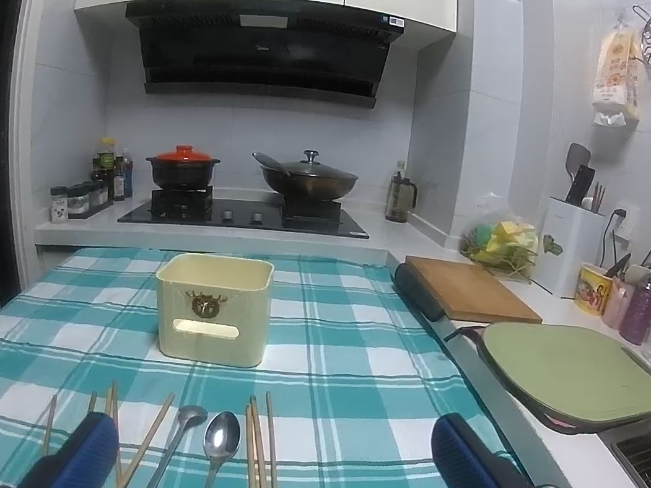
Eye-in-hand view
At what distance from the camera does the larger metal spoon near <222, 436> appear?
Answer: 0.397 m
Would you mind estimating how wide the cream utensil box near <212, 301> is?
Answer: 0.160 m
depth of the cream utensil box near <212, 301>
Answer: 0.512 m
So how far away from us is the wooden board near <470, 293> in this picture?
Answer: 0.689 m
What distance separates the green board near <583, 377> from the camera?
Answer: 0.429 m
From the larger metal spoon near <222, 436>, how far is the cream utensil box near <212, 301>?
Answer: 0.189 m
